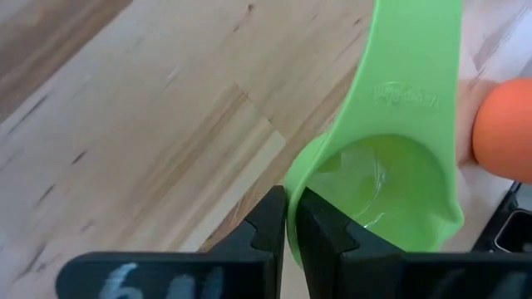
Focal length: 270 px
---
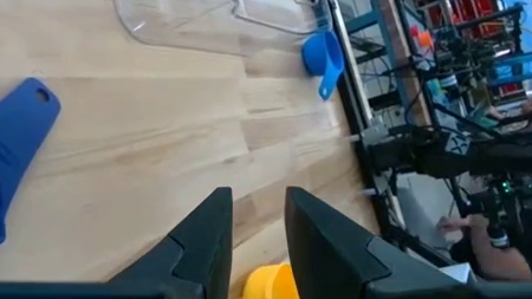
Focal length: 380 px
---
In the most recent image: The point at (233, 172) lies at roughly 16.2 inches from the camera.
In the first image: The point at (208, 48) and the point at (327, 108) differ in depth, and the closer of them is the point at (208, 48).
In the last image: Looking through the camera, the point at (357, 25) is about 70.4 inches away.
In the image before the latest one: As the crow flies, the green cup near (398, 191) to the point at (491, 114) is 5.9 inches.
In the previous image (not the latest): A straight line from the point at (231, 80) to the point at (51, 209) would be 3.4 inches long.
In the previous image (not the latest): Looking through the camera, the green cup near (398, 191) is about 4.3 inches away.
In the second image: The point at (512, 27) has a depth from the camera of 106.9 inches.
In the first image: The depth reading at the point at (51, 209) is 3.9 inches.
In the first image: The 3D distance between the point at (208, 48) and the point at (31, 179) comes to 3.2 inches.
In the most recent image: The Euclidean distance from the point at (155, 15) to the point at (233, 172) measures 7.1 inches.
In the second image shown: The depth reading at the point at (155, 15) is 14.3 inches.
